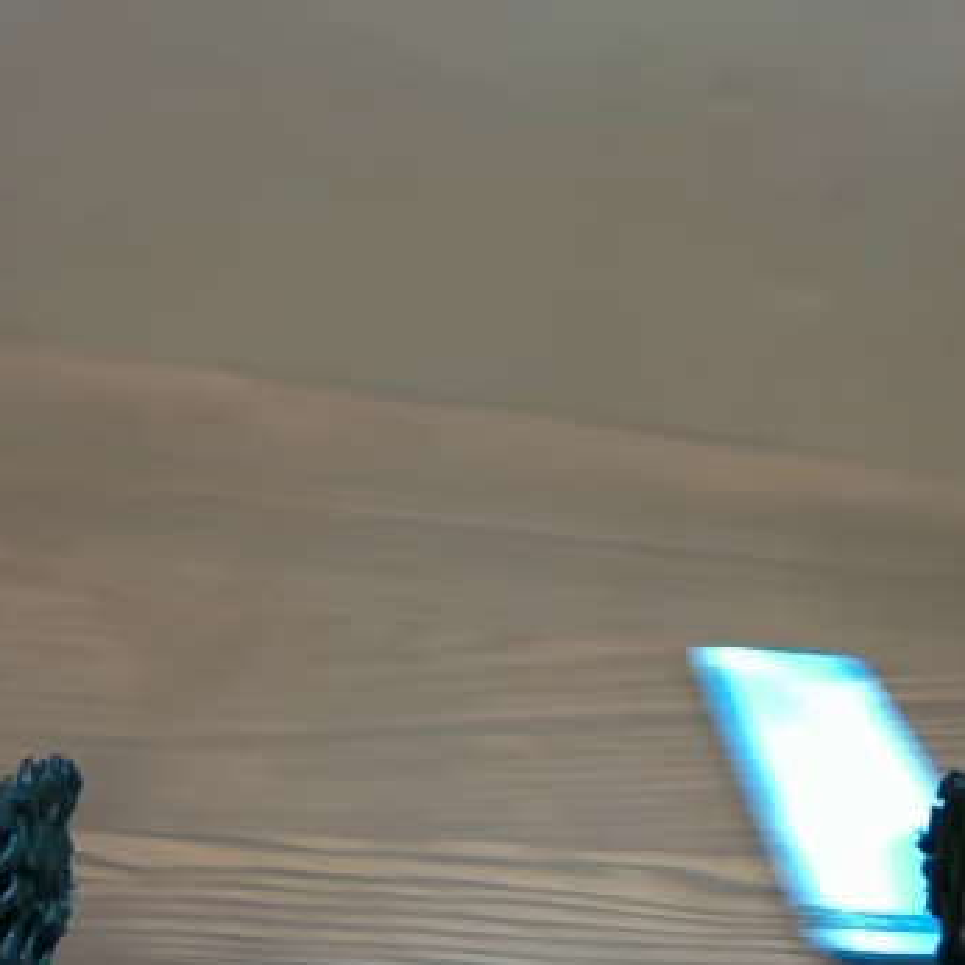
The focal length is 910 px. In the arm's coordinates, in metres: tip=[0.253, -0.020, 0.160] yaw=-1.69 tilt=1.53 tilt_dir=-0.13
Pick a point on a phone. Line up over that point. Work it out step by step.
Phone: at (832, 765)
Going straight down, the gripper lands: below the picture
Error right in the picture ≈ 0.170 m
Error up in the picture ≈ 0.201 m
Picture right, in the arm's axes = (cos(yaw), sin(yaw)) = (cos(-1.69), sin(-1.69)) = (-0.119, -0.993)
Picture up, in the arm's axes = (-sin(yaw), cos(yaw)) = (0.993, -0.119)
Move = error right × picture right + error up × picture up = 0.170 × (-0.119, -0.993) + 0.201 × (0.993, -0.119) = (0.179, -0.193) m
Target = tip + move = (0.253, -0.020) + (0.179, -0.193) = (0.432, -0.213) m
Length of the move = √(0.179² + (-0.193)²) = 0.263 m
Already lined up (within 0.02 m)? 0.263 ≥ 0.02, so no
